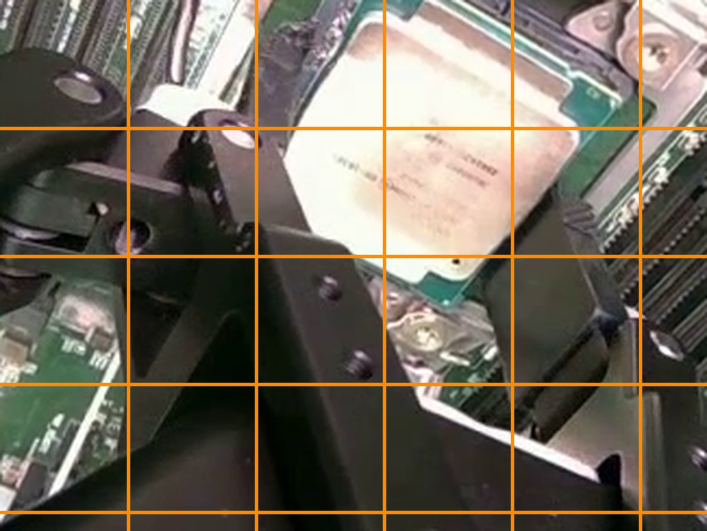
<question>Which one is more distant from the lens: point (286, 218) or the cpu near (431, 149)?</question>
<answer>The cpu near (431, 149).</answer>
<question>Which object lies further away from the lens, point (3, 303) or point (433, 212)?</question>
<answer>Point (433, 212).</answer>
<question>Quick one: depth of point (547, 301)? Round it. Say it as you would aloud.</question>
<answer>Fourteen centimetres.</answer>
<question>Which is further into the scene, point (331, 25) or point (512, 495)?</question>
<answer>Point (331, 25).</answer>
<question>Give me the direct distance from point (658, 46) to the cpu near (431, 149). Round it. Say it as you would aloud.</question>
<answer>Four centimetres.</answer>
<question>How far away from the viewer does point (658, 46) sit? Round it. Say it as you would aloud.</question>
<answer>Thirteen centimetres.</answer>
